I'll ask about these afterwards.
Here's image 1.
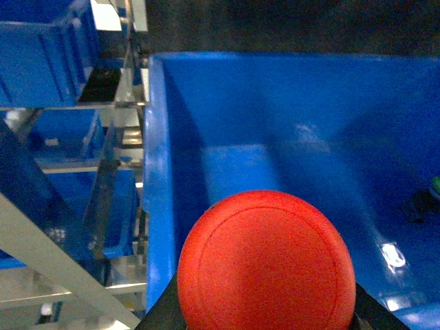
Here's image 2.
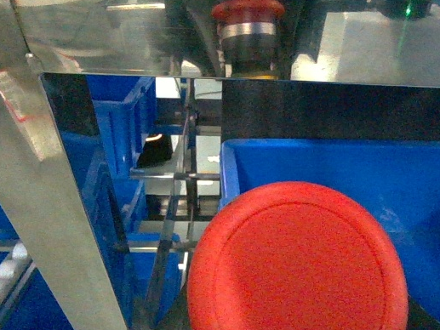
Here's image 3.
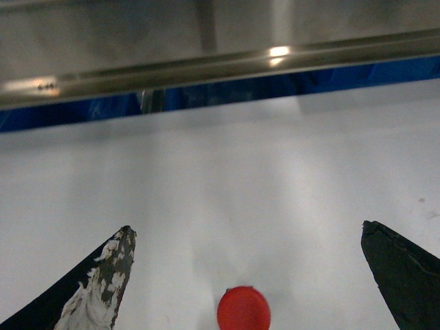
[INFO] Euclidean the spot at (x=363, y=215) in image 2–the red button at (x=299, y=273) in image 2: 17 millimetres
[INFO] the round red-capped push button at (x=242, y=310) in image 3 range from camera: 193 millimetres
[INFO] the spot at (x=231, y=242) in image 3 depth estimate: 289 millimetres
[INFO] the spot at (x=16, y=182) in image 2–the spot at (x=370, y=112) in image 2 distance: 412 millimetres
